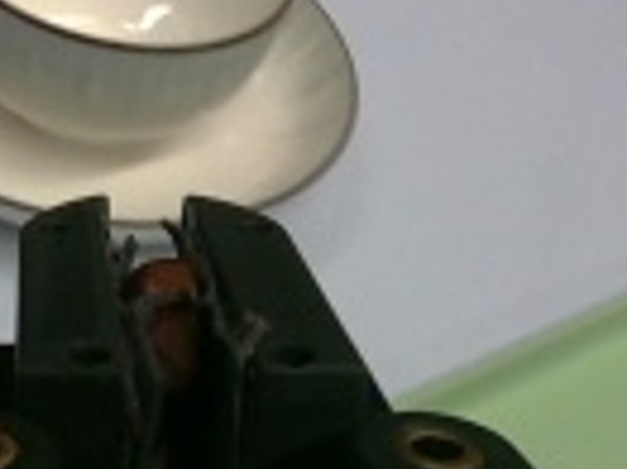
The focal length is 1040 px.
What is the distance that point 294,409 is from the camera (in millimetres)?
81

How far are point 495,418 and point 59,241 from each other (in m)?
0.246

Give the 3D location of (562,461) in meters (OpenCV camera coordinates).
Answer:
(0.069, 0.066, 0.327)

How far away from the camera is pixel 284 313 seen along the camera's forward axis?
89mm

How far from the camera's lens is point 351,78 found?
0.376m

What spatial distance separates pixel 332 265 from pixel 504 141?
0.367 ft

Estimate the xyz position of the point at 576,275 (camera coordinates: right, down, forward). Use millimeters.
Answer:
(87, 14, 393)

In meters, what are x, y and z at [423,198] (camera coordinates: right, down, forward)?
(0.037, -0.013, 0.395)

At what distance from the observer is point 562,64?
1.594 ft

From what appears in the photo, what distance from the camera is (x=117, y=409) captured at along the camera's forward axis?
7.9 centimetres

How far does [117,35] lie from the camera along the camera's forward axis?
0.354 meters

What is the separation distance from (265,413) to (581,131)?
0.394 metres

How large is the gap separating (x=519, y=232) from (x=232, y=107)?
112 mm

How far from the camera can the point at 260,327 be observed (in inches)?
3.37

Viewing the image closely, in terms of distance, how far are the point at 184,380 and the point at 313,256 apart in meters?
0.264

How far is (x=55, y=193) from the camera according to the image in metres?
0.324

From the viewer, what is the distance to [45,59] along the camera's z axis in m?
0.287

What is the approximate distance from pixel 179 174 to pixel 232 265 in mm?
253
